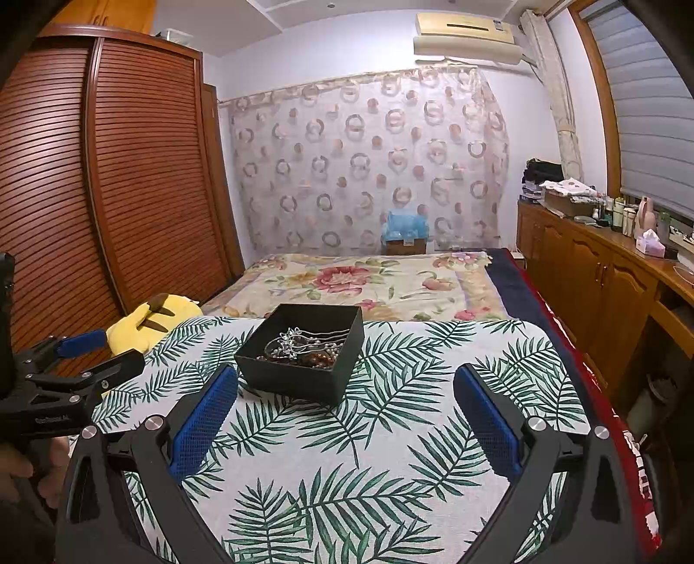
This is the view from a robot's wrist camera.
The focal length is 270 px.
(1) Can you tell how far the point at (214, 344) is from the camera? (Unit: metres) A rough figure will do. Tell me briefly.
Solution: The camera sees the point at (214, 344) at a depth of 0.42 m.
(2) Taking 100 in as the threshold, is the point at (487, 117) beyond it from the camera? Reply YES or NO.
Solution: NO
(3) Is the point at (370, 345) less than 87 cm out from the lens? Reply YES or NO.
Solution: YES
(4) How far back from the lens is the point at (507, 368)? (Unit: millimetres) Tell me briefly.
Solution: Relative to the camera, the point at (507, 368) sits at a depth of 284 mm.
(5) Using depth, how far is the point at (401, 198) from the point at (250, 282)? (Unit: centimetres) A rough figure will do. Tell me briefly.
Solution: The real-world distance between the point at (401, 198) and the point at (250, 282) is approximately 137 cm.
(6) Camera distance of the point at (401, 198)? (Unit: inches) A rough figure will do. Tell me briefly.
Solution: The depth of the point at (401, 198) is 79 in.
